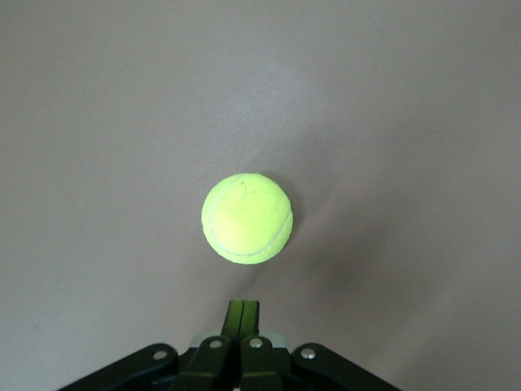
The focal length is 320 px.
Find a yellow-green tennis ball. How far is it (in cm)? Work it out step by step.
Pixel: (247, 217)
Endpoints: (247, 173), (247, 264)
Apparent span = 264 - 173 = 91 px
Real span: about 6.5 cm
Depth = focal length * real span / apparent span = 320 * 6.5 / 91 = 22.9 cm
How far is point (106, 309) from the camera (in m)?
0.276
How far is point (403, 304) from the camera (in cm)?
26.2
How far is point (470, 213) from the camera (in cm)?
25.3
